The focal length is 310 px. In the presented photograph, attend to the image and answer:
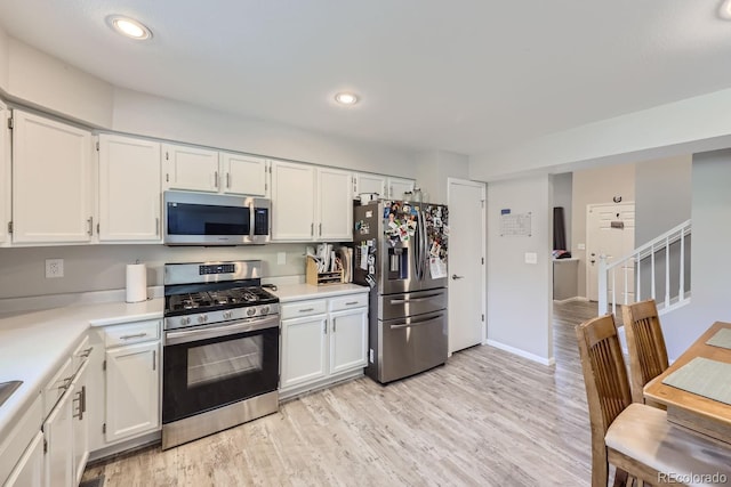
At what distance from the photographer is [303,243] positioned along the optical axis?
3266 mm

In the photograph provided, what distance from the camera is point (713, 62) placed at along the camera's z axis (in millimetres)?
1791

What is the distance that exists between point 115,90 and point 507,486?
3.60 m

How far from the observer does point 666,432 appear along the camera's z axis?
4.25 ft

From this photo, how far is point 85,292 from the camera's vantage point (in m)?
2.26

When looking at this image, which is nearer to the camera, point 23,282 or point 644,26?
point 644,26

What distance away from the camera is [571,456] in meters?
2.01

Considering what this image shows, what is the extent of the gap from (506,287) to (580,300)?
13.7 ft

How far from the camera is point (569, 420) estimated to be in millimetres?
2412

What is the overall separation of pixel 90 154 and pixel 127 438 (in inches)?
74.2

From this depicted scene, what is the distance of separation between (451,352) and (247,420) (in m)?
2.36

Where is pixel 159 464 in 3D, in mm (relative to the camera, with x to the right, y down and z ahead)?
(-1288, 1385, 1932)

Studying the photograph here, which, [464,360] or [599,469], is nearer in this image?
[599,469]

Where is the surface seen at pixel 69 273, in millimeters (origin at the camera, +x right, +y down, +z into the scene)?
(-2124, 213, 2215)

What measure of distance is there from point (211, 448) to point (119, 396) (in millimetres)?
678

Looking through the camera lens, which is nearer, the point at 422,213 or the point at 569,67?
the point at 569,67

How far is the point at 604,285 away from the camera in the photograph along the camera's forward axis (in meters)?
3.63

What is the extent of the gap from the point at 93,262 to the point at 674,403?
3.38 m

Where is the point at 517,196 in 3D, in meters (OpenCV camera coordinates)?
(1.81, -0.56, 3.67)

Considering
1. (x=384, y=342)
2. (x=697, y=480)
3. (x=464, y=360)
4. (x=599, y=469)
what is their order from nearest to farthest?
(x=697, y=480) → (x=599, y=469) → (x=384, y=342) → (x=464, y=360)

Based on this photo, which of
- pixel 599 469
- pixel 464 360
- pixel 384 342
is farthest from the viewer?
pixel 464 360

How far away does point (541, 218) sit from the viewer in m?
3.42

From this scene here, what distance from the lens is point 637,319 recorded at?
1714 mm
